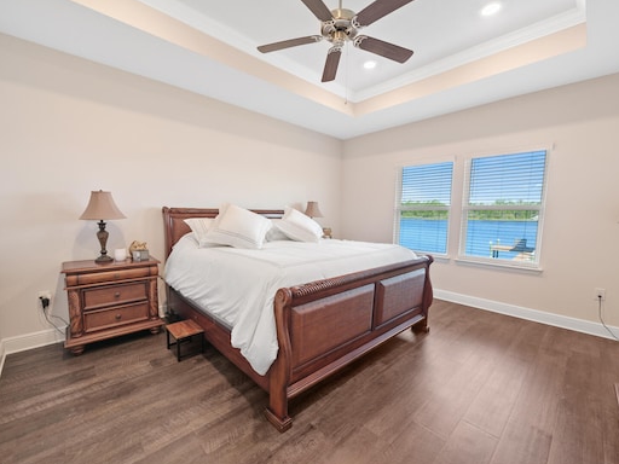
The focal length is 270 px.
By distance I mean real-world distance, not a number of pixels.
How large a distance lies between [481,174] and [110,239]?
178 inches

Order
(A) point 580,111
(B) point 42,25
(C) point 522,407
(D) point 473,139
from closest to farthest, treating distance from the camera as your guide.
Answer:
(C) point 522,407 → (B) point 42,25 → (A) point 580,111 → (D) point 473,139

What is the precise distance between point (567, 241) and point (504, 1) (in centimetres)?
249

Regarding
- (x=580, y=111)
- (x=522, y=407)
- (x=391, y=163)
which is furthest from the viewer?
(x=391, y=163)

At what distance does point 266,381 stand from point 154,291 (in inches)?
64.1

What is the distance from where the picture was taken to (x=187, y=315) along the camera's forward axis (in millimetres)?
2714

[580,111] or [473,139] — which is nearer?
[580,111]

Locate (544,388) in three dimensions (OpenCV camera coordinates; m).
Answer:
(1.71, 1.14, 2.01)

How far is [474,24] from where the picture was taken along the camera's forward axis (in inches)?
102

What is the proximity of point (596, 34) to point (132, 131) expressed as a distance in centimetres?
421

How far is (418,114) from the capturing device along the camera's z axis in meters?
3.92

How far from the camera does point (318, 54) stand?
10.1 ft

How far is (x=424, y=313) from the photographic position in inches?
115

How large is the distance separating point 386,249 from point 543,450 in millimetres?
1679

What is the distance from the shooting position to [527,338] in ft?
9.22

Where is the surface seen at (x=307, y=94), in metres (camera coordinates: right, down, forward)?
(-0.03, -1.72, 3.47)

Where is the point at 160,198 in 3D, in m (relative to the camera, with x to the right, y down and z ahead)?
(-1.71, -0.38, 3.10)

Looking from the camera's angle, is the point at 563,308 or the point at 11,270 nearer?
the point at 11,270

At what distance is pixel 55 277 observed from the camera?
251 centimetres

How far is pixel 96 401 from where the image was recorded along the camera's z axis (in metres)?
1.75

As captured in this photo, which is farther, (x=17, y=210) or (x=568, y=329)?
(x=568, y=329)

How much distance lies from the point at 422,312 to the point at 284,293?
198 centimetres

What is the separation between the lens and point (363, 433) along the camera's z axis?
1578mm
